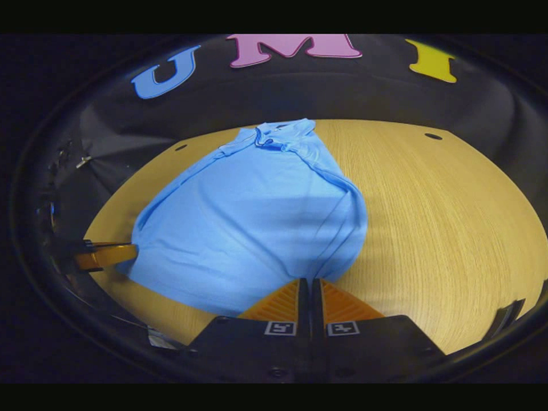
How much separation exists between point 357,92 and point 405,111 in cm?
19.6

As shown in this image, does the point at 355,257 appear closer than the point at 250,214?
Yes

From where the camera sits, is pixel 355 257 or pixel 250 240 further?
pixel 250 240

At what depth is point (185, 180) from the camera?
1.221 feet

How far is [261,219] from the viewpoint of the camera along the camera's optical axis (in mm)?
228

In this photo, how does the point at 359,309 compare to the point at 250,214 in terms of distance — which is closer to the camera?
the point at 359,309

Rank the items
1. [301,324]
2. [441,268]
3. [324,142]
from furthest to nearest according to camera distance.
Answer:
[324,142]
[441,268]
[301,324]

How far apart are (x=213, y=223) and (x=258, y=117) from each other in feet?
1.780

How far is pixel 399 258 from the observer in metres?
0.142

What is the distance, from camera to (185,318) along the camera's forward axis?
0.451 ft

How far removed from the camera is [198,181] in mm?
353

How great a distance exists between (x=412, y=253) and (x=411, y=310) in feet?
0.233

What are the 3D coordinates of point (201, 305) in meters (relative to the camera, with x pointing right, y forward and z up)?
(-0.080, 0.149, -0.112)

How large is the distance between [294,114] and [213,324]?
0.675 metres

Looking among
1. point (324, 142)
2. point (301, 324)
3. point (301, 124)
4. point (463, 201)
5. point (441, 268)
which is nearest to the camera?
point (301, 324)

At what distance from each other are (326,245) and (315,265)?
28 millimetres

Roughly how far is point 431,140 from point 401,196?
0.355 meters

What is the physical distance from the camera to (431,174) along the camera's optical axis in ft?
0.754

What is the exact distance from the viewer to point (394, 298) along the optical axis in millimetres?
113

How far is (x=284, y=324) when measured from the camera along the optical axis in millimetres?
68

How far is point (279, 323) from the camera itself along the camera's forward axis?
0.227 ft

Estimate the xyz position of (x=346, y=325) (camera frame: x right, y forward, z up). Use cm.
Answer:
(2.9, 6.1, -6.2)

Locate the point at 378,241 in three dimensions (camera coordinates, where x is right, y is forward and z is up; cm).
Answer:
(10.9, 16.5, -4.3)
